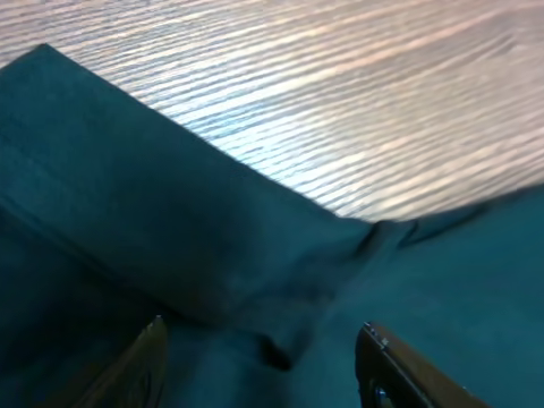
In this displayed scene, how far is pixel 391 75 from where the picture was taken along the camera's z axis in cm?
18.1

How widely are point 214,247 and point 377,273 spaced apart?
2.85 inches

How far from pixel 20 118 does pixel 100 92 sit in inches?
1.21

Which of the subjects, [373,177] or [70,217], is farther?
[373,177]

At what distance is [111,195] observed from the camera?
14.2 cm

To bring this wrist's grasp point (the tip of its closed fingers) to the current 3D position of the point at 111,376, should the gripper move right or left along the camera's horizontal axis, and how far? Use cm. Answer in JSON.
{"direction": "left", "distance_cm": 2.5}

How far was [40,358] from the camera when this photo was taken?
129 millimetres

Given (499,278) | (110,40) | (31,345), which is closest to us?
(31,345)

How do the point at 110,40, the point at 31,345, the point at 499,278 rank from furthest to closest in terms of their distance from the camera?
the point at 499,278 > the point at 110,40 > the point at 31,345

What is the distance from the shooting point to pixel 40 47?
14.5 centimetres

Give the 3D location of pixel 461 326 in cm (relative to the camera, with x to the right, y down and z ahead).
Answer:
(8.7, 5.6, 16.9)

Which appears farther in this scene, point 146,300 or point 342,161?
point 342,161

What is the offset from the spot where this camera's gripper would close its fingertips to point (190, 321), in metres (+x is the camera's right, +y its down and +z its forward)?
(-0.029, 0.012, 0.047)

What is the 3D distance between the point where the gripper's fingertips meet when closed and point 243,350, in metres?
0.06

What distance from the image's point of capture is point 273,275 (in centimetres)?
15.1

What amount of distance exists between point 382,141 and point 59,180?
0.14 m

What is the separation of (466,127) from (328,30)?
0.08 metres

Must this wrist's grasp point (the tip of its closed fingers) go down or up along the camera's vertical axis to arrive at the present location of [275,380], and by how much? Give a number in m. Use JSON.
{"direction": "down", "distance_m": 0.036}

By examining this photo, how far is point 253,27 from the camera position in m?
0.17

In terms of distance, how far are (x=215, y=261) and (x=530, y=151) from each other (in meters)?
0.17

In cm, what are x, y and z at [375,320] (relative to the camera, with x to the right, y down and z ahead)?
(4.5, 5.0, 16.0)

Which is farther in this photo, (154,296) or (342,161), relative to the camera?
(342,161)

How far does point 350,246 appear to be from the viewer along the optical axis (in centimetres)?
16.1

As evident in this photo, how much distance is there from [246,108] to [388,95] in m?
0.07

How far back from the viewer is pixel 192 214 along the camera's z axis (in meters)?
0.15

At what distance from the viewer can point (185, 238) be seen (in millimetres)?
146

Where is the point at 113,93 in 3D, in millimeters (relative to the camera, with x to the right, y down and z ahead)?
(-64, -45, 148)
